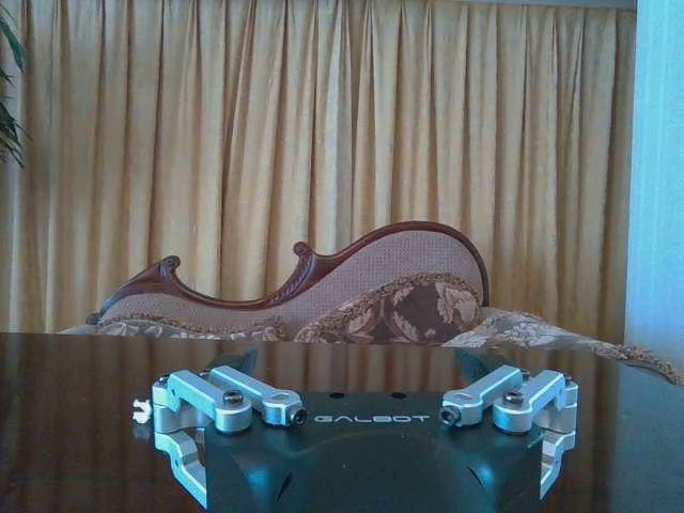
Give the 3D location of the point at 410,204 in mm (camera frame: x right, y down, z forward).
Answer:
(414, -307, 2373)

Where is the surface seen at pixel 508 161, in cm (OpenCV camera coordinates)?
(96.7, -55.1, 236.8)

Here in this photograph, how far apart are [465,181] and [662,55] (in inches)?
38.90

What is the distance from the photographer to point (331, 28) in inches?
90.38

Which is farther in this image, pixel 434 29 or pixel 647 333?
pixel 434 29

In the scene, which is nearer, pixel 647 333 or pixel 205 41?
pixel 647 333

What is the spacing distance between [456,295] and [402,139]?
1.155m

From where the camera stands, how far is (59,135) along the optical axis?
2270 millimetres

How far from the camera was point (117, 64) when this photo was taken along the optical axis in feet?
7.470

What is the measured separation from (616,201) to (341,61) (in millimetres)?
1750

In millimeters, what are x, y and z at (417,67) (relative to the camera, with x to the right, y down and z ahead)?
(449, -1080, 2354)

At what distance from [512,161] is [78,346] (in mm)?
2365

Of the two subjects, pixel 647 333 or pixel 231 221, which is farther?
pixel 231 221

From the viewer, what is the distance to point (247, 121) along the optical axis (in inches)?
91.43

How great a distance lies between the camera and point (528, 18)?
2371 millimetres

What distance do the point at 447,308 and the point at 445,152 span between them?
46.28 inches

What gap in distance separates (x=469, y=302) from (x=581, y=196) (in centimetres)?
136.3

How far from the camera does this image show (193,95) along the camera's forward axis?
230.4 cm

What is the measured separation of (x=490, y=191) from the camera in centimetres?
234.7

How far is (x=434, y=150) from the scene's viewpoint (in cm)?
236.6

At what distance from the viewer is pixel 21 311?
225.3 centimetres
